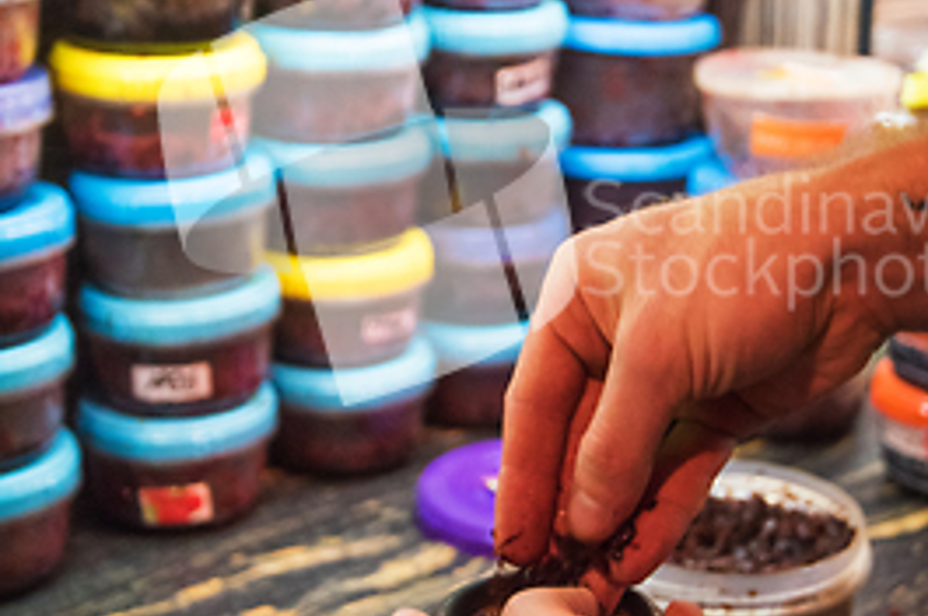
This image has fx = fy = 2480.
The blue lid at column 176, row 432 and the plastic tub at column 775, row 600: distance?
The distance is about 35.1 centimeters.

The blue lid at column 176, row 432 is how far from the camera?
It's roughly 132.2 centimeters from the lens.

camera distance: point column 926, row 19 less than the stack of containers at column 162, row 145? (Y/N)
N

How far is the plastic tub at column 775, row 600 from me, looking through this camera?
I'd estimate 116.5 centimeters.

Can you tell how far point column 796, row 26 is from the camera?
That's 158.8 centimeters.

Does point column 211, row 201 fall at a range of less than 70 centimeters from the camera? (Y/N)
N

